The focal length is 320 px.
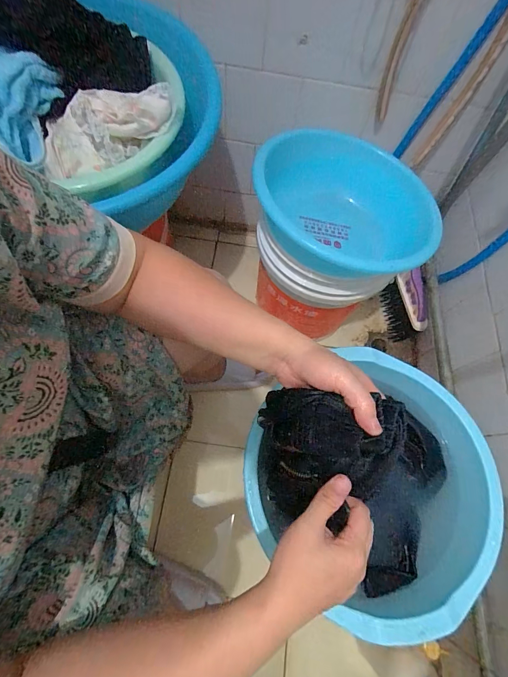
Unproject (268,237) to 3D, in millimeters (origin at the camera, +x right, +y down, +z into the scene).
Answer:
(27, -186, 598)

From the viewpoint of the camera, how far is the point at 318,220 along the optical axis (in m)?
0.664

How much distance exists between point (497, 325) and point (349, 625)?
0.575 meters

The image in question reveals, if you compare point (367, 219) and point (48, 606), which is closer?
point (48, 606)

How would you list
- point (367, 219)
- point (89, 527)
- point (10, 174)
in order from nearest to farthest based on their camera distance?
point (10, 174), point (89, 527), point (367, 219)

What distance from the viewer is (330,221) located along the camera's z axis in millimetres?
671

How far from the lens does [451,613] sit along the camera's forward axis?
1.256ft

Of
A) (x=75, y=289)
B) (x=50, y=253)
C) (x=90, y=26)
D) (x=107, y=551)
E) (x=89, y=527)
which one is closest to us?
(x=50, y=253)

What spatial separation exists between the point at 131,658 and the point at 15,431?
194mm

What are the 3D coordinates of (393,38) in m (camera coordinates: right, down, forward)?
(0.238, -0.512, 0.553)

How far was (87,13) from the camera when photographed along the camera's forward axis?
46.9cm

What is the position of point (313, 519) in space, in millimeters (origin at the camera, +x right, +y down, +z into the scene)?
(51, 156, 279)

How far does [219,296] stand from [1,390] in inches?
8.04

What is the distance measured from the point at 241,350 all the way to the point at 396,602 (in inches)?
14.84

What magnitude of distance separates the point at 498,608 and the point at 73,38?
45.64 inches

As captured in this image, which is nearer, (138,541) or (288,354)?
(288,354)

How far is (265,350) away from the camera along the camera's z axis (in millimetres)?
331

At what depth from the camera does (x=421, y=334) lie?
0.889 metres

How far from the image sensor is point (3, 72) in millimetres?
389

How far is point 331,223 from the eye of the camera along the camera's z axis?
671mm

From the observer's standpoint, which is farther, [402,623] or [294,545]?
[402,623]

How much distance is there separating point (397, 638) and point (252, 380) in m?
0.541

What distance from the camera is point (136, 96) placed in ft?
1.455
